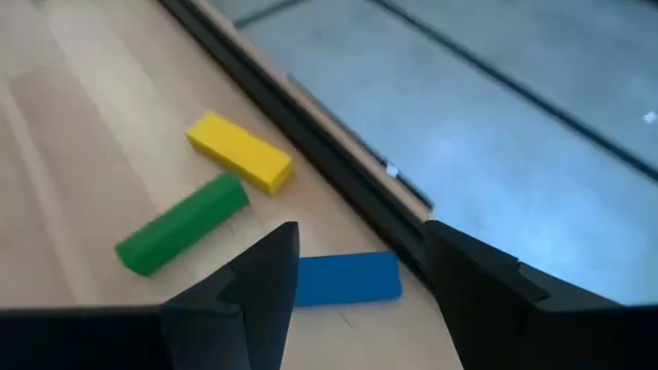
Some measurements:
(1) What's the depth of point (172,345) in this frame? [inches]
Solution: 1.4 inches
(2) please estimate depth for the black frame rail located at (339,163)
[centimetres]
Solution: 22.6 centimetres
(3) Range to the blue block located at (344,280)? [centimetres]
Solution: 18.6 centimetres
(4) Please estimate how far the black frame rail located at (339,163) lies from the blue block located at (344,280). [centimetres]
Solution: 7.8 centimetres
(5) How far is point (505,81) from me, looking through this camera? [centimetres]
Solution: 153.0 centimetres
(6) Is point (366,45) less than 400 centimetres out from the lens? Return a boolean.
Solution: True
